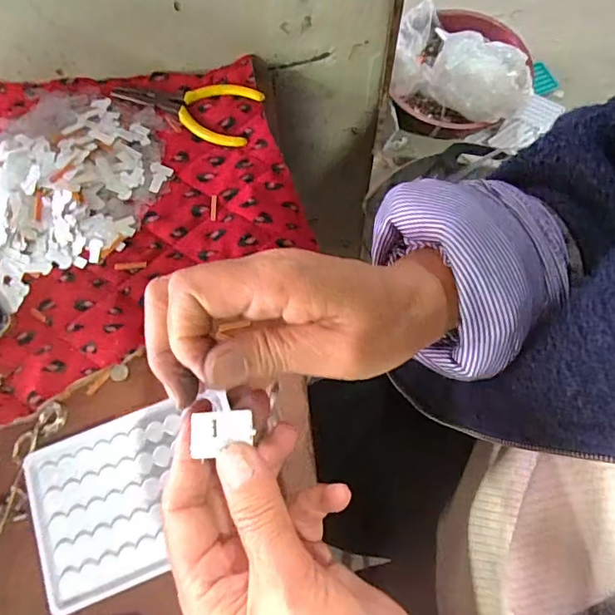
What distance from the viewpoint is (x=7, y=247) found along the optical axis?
360 mm

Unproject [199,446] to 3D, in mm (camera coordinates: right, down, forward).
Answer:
(-47, 61, 217)

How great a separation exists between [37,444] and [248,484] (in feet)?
0.60

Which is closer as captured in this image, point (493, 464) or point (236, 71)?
point (493, 464)

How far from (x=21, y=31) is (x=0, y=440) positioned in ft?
1.00

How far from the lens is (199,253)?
357 millimetres

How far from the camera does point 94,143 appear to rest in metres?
0.39

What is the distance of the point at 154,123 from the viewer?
40.1cm

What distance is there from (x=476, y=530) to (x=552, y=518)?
0.298 ft

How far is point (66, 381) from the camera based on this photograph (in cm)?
32.8

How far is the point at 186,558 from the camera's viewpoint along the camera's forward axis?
8.25 inches

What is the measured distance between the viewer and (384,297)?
222mm

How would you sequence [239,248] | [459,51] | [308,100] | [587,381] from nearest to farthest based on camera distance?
[587,381] < [239,248] < [308,100] < [459,51]

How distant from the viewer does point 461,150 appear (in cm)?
102.0

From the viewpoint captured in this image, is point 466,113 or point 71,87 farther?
point 466,113

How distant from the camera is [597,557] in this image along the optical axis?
244 millimetres

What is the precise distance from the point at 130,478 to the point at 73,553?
0.05 meters

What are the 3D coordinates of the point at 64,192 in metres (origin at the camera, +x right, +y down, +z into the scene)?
(-0.177, -0.084, 0.362)

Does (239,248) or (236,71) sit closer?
(239,248)

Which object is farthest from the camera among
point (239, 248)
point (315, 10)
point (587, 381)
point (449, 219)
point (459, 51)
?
point (459, 51)

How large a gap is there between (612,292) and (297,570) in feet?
0.59

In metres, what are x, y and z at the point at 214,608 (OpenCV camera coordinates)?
(-0.037, 0.120, 0.198)

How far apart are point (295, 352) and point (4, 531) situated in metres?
0.23
